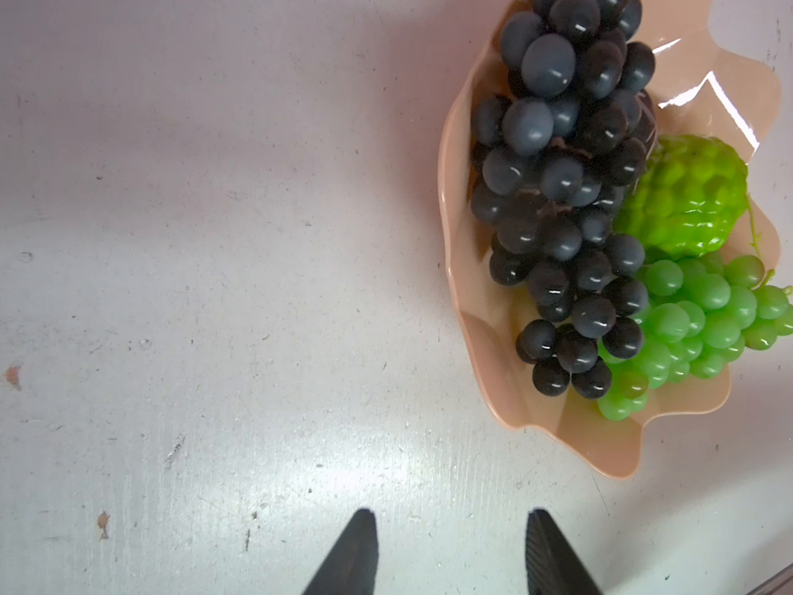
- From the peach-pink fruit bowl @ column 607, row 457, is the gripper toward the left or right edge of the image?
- left
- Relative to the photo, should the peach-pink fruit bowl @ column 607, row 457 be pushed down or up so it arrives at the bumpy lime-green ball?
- up
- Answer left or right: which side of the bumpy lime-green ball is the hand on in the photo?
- left
